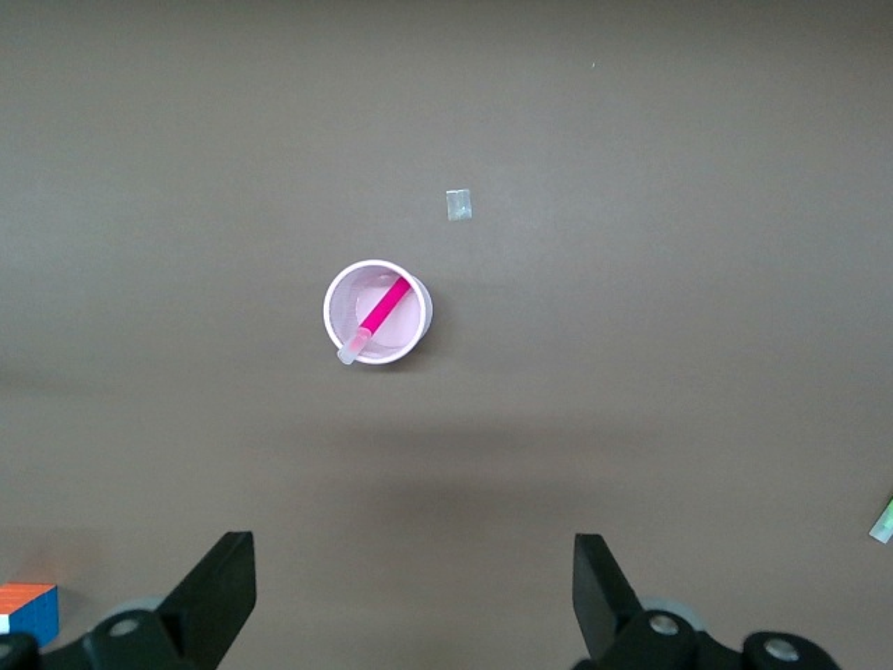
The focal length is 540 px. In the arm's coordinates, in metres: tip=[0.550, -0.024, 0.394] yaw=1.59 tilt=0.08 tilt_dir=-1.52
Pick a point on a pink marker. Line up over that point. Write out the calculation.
Pink marker: at (349, 352)
Spot straight below the gripper: (470, 367)
Gap right in the image ≈ -0.101 m
Gap up in the image ≈ 0.027 m
Image right, in the arm's axes = (cos(yaw), sin(yaw)) = (cos(1.59), sin(1.59)) = (-0.019, 1.000)
Image up, in the arm's axes = (-sin(yaw), cos(yaw)) = (-1.000, -0.019)
Move = gap right * image right + gap up * image up = -0.101 * (-0.019, 1.000) + 0.027 * (-1.000, -0.019) = (-0.025, -0.102) m
Goal = tip + move = (0.550, -0.024) + (-0.025, -0.102) = (0.525, -0.126) m
Length of the move = sqrt((-0.025)^2 + (-0.102)^2) = 0.105 m
Lined up already (within 0.02 m)? 0.105 >= 0.02, so no
